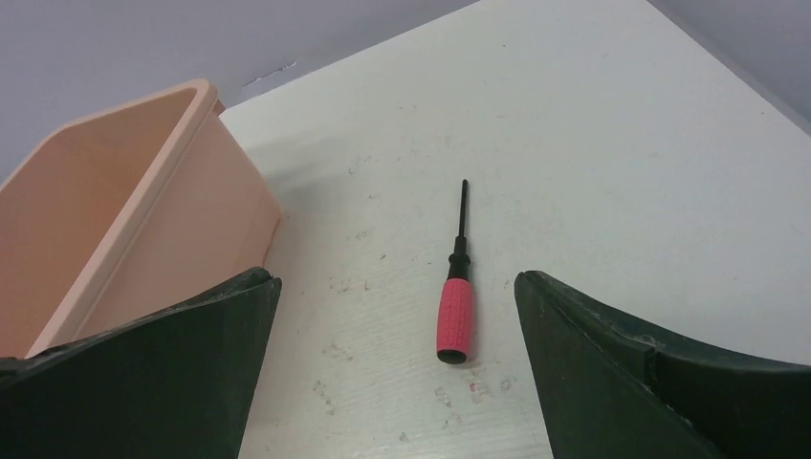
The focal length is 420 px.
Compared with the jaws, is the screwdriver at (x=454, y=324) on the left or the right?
Right

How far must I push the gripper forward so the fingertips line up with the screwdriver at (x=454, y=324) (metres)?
About 0.039 metres

